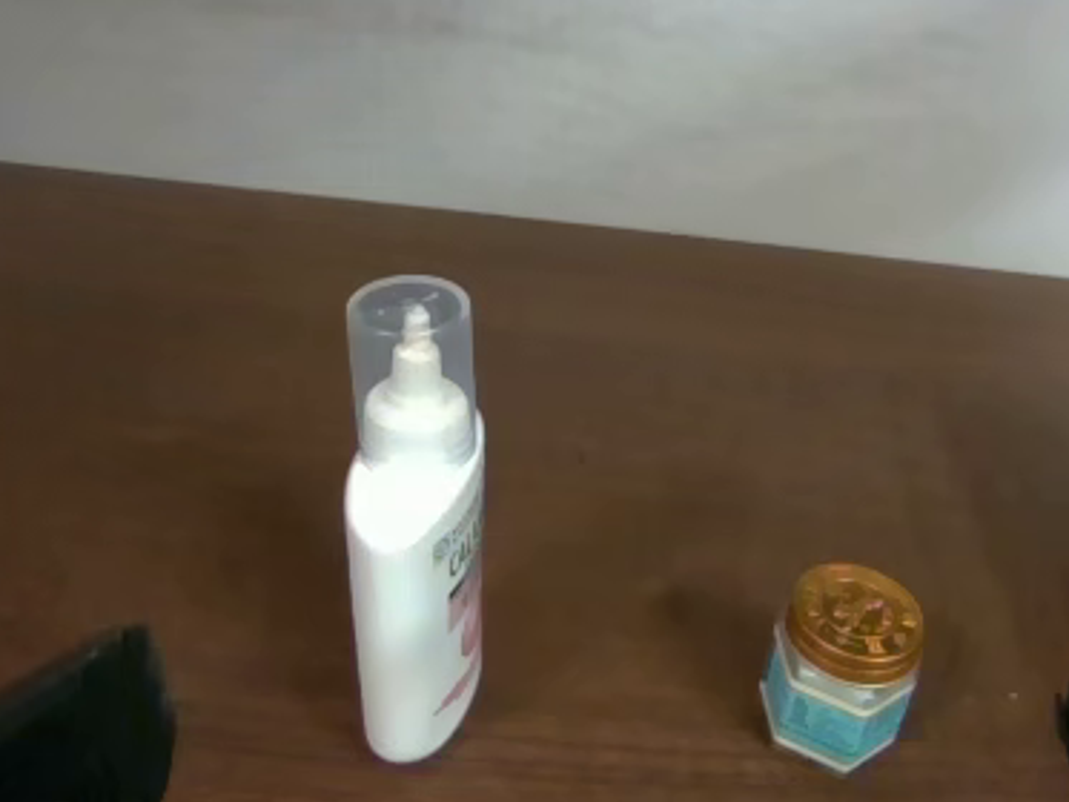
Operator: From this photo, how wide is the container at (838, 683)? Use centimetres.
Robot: approx. 4.1 centimeters
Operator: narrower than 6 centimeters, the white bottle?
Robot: yes
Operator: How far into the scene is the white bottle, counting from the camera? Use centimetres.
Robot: approx. 22.6 centimeters
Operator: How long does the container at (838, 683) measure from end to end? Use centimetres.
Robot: approx. 5.9 centimeters
